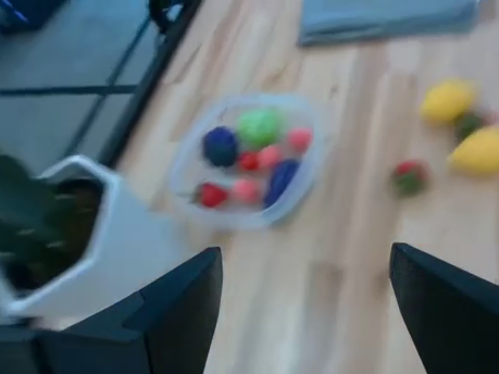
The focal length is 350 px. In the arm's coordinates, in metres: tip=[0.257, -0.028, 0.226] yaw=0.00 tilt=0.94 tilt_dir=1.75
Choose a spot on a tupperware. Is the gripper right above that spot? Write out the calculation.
Tupperware: pixel (248, 158)
Spot straight below the gripper: (350, 363)
Error right in the picture ≈ -0.090 m
Error up in the picture ≈ 0.223 m
Picture right, in the arm's axes = (cos(yaw), sin(yaw)) = (cos(0.00), sin(0.00)) = (1.000, 0.000)
Picture up, in the arm's axes = (-sin(yaw), cos(yaw)) = (0.000, 1.000)
Move = error right × picture right + error up × picture up = -0.090 × (1.000, 0.000) + 0.223 × (0.000, 1.000) = (-0.090, 0.223) m
Target = tip + move = (0.257, -0.028) + (-0.090, 0.223) = (0.167, 0.195) m
Length of the move = √((-0.090)² + 0.223²) = 0.240 m
Lined up (within 0.02 m)? 0.240 ≥ 0.02, so no
